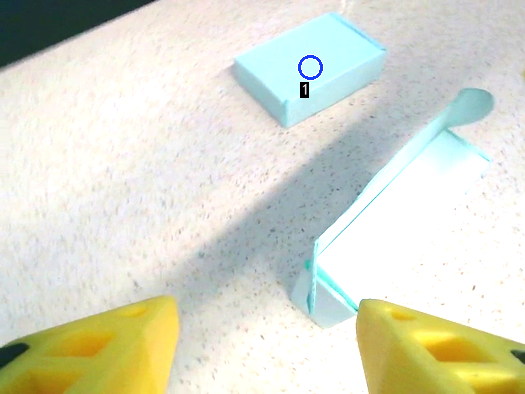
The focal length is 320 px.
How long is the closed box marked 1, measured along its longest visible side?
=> Best guess, 162 millimeters.
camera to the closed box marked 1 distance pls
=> The closed box marked 1 sits about 369 millimeters away.
